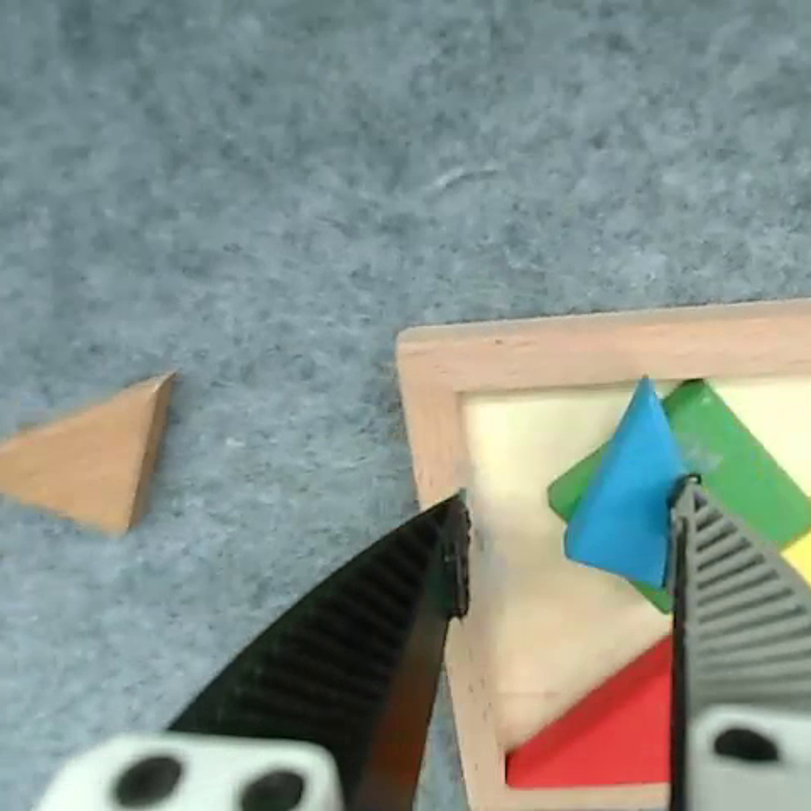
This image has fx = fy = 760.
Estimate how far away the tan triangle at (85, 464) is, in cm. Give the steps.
Physical span ~ 2.5 cm
Endpoints: (65, 416), (114, 534)
Span in pixels = sqrt((114 - 65)**2 + (534 - 416)**2) = 128 px
Distance = focal length * physical span / span in pixels = 760 * 2.5 / 128 = 14.8 cm
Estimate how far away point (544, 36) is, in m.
0.11
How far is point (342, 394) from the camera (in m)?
0.14
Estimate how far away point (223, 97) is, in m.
0.12
